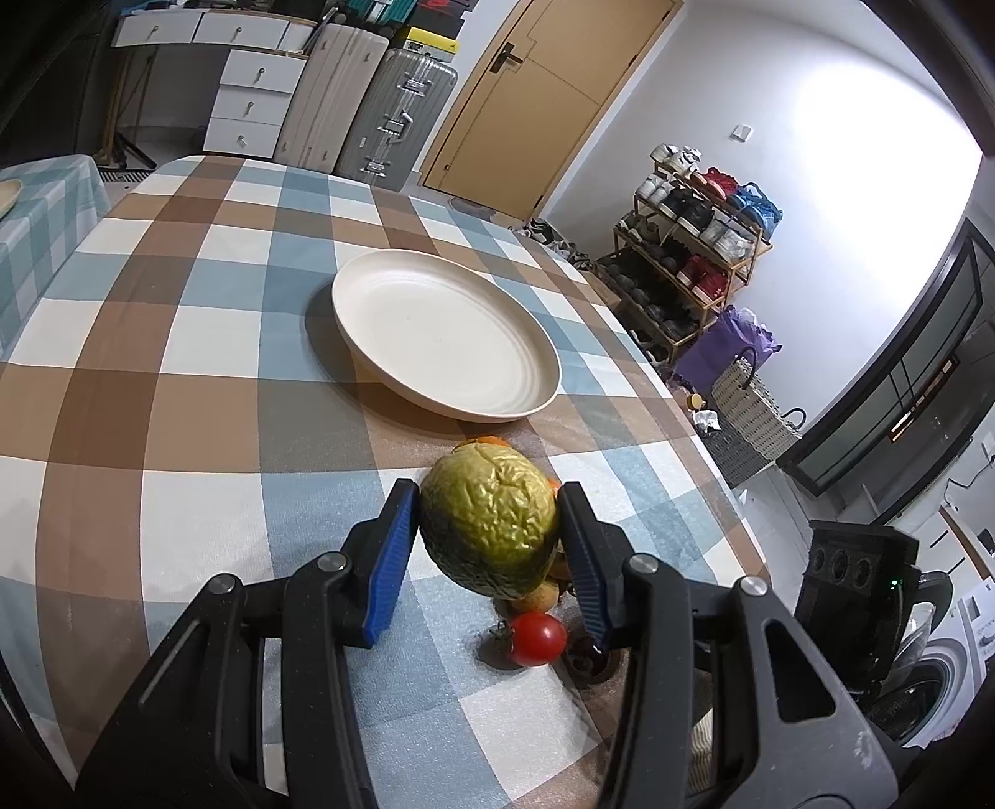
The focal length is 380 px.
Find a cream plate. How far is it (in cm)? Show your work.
Location: (443, 335)
Opposite edges: (334, 282), (555, 392)
Apparent size = √((555 − 334)² + (392 − 282)²) = 247 px
Physical size ≈ 22.3 cm
Distance from the camera = focal length × physical size ÷ apparent size = 380 × 22.3 ÷ 247 = 34.3 cm
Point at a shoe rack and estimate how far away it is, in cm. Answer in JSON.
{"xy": [740, 274], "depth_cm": 158.3}
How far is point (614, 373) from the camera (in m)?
0.514
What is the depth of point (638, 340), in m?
1.906
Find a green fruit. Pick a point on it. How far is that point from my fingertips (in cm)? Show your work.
Where the fingertips would meet: at (487, 490), depth ≈ 13.1 cm
Green fruit: at (489, 506), depth ≈ 10.9 cm
Ahead = object depth − fingertip depth = 10.9 − 13.1 = -2.2 cm
Right of the fingertips ≈ 0.1 cm
Down from the fingertips ≈ -0.1 cm
Total distance = √(ahead² + right² + down²) = √((-2.2)² + 0.1² + (-0.1)²) = 2.2 cm
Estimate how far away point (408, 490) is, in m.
0.113
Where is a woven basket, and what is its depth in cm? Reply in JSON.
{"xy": [740, 397], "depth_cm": 113.5}
